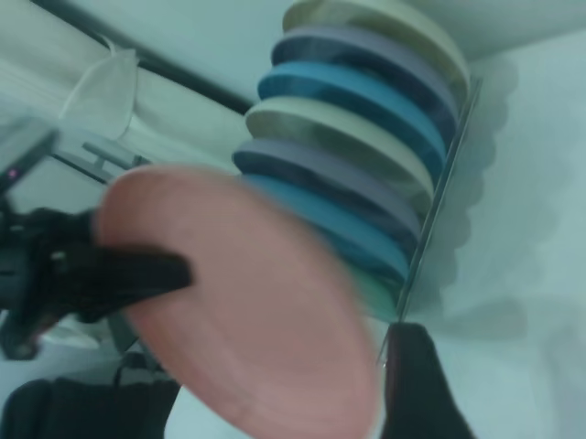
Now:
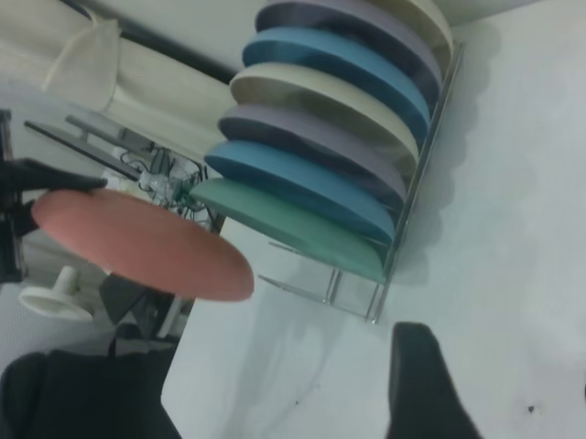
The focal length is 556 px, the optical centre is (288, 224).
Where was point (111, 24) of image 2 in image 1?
[129, 53]
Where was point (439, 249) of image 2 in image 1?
[454, 289]
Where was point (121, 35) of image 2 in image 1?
[138, 64]
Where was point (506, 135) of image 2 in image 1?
[525, 174]
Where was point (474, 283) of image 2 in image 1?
[491, 327]
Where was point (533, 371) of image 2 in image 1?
[554, 424]
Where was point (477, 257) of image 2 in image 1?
[494, 299]
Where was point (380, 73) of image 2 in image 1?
[396, 108]
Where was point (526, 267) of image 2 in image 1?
[547, 312]
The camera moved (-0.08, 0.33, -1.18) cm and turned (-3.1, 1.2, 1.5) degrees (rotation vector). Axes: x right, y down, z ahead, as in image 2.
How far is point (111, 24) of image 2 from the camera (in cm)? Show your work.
Match in image 1: (129, 53)
Lens distortion: small
With the camera's turn undone = (129, 53) rotated by (3.1, -1.2, -1.5) degrees = (108, 23)
Parallax in x = 108 - 111 = -3 px, too small to triangulate
Depth ~ 90.0 cm
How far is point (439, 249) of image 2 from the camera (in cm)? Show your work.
Match in image 1: (454, 289)
Lens distortion: small
With the camera's turn undone = (454, 289) rotated by (3.1, -1.2, -1.5) degrees = (442, 254)
Parallax in y = 254 - 249 = 5 px, too small to triangulate
Depth ~ 47.9 cm
